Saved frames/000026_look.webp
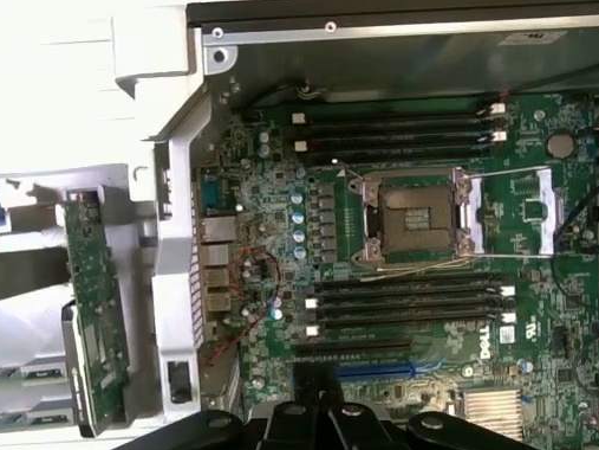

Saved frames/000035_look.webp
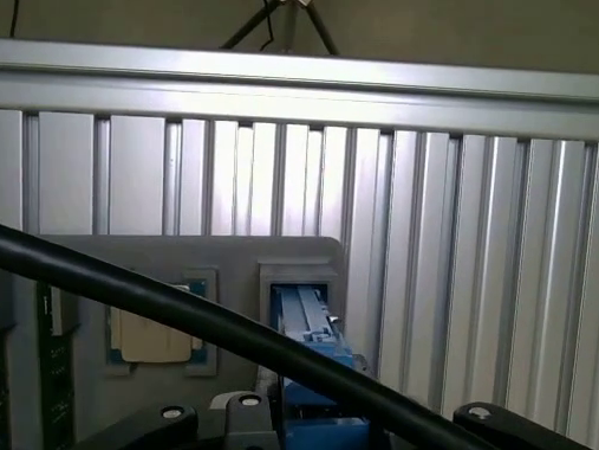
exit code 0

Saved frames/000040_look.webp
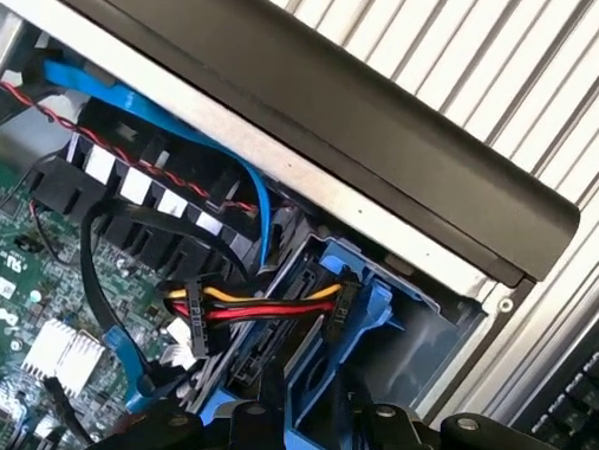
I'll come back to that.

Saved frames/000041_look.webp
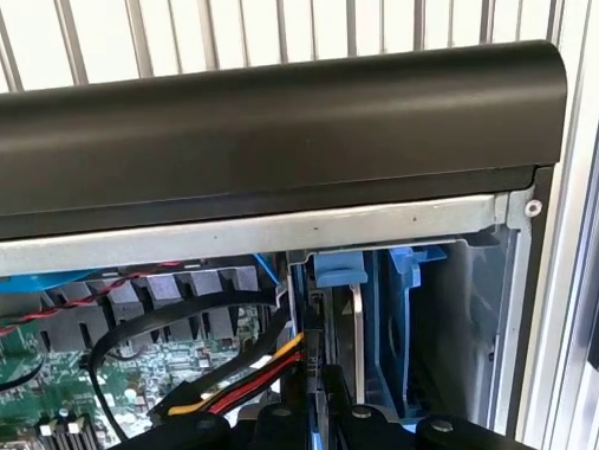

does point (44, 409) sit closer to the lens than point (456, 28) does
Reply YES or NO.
NO
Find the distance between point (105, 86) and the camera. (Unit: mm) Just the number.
124
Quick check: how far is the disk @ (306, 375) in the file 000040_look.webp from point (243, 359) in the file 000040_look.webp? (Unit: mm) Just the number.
52
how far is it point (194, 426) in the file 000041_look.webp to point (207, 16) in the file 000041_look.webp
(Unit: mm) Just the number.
236
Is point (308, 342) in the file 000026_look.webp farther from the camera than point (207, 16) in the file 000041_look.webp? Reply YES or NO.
YES
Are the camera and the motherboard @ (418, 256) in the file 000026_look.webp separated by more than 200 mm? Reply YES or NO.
YES
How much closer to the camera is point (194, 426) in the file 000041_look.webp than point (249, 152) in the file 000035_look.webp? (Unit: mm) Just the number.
168
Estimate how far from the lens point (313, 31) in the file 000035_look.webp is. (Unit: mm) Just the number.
927
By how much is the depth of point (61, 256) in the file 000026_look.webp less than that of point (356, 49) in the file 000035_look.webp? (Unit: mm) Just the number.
785
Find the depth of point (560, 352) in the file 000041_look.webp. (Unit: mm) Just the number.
368
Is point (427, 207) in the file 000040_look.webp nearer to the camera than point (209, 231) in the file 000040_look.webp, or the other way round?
point (427, 207) in the file 000040_look.webp
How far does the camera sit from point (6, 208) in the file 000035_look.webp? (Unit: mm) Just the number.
251
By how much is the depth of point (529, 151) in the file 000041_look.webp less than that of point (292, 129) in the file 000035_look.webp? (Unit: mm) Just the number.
139
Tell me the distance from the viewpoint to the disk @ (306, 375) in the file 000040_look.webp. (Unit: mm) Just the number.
226
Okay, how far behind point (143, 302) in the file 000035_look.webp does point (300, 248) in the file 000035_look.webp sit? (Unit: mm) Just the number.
185
